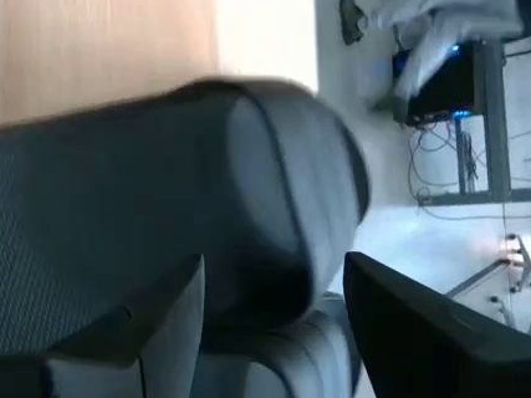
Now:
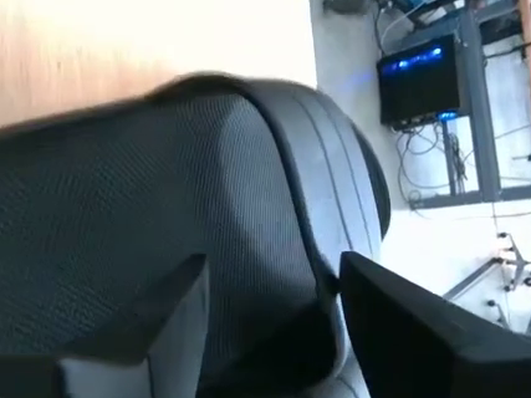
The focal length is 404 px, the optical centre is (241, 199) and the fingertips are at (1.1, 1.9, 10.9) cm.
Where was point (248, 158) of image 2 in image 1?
[248, 153]
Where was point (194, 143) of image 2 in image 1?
[204, 137]
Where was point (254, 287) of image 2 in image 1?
[251, 252]
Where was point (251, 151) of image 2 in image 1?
[251, 146]
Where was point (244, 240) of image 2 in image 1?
[244, 220]
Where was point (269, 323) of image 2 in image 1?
[261, 279]
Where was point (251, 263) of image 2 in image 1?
[249, 236]
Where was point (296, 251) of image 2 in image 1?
[286, 233]
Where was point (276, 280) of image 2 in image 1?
[269, 250]
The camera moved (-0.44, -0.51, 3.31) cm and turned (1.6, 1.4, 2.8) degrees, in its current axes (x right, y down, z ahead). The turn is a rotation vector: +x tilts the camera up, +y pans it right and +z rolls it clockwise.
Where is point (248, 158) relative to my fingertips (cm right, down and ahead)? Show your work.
Same point in image 1: (248, 153)
Lens distortion: small
Corrected for the turn = (248, 153) rotated by (-1.6, -1.4, -2.8) degrees = (236, 164)
Disparity in x = 236 - 248 = -12 px
Pixels from centre = 236 - 241 = -5 px
Depth = (focal length * move right - pixels from centre * move ahead) / disparity = (404 * (-0.44) - (-5) * 3.31) / (-12) = (-177.76 - (-16.55)) / (-12) = -161.21 / (-12) = 13.4 cm
Right of the camera = (x - centre x) * depth / focal length = (248 - 241) * 13.4 / 404 = 0.2 cm
Down from the camera = (y - centre y) * depth / focal length = (158 - 199) * 13.4 / 404 = -1.4 cm
From the fingertips = (right, down, depth) - fingertips = (0.2, -1.4, 13.4) - (1.1, 1.9, 10.9) = (-0.9, -3.3, 2.5) cm
Between the fingers? no
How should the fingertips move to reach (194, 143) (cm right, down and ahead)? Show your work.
Same point in image 1: (204, 137)
Lens distortion: small
Corrected for the turn = (204, 137) rotated by (-1.6, -1.4, -2.8) degrees = (191, 150)
Disparity in y = 150 - 143 = 7 px, too small to triangulate
Depth ≈ 12.3 cm
Right of the camera = (x - centre x) * depth / focal length = (194 - 241) * 12.3 / 404 = -1.4 cm
Down from the camera = (y - centre y) * depth / focal length = (143 - 199) * 12.3 / 404 = -1.7 cm
From the fingertips = (right, down, depth) - fingertips = (-1.4, -1.7, 12.3) - (1.1, 1.9, 10.9) = (-2.5, -3.6, 1.4) cm
Between the fingers? no
